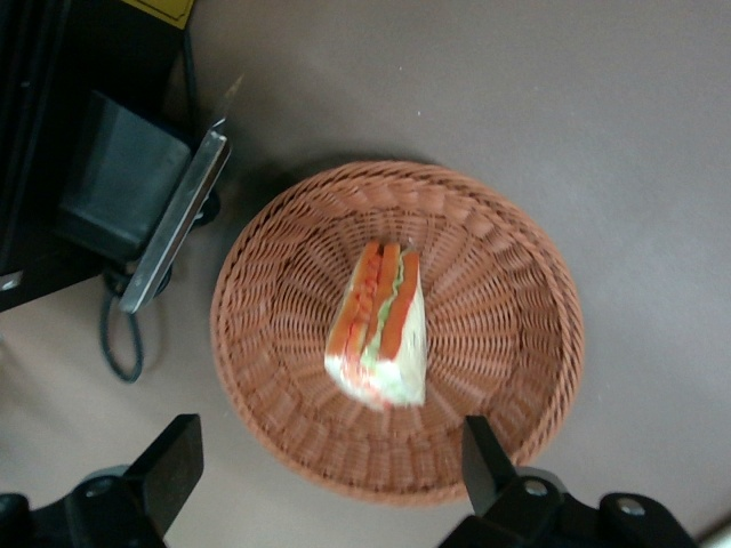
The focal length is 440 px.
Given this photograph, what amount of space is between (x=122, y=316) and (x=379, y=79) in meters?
0.333

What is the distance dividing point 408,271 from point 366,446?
186mm

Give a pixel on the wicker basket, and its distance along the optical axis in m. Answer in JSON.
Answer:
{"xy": [520, 287], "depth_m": 0.354}

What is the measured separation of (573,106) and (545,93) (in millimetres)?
24

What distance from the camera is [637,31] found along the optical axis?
313mm

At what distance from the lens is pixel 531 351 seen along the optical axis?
1.191 feet

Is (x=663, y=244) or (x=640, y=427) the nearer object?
(x=663, y=244)

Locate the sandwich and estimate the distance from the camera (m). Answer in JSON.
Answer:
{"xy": [379, 325], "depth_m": 0.283}

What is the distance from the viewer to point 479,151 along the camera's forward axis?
35.0 cm

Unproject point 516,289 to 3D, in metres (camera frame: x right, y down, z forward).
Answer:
(0.120, 0.008, 0.359)

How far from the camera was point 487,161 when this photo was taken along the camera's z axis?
1.153 feet

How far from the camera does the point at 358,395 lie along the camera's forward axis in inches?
11.57

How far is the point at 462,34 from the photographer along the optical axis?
32.9cm

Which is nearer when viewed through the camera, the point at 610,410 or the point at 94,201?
the point at 94,201

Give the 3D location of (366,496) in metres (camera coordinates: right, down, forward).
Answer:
(-0.002, 0.192, 0.392)

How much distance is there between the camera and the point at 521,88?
1.093ft

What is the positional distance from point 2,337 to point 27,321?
39 millimetres

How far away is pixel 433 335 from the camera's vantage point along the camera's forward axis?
0.376m

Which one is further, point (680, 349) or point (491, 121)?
point (680, 349)
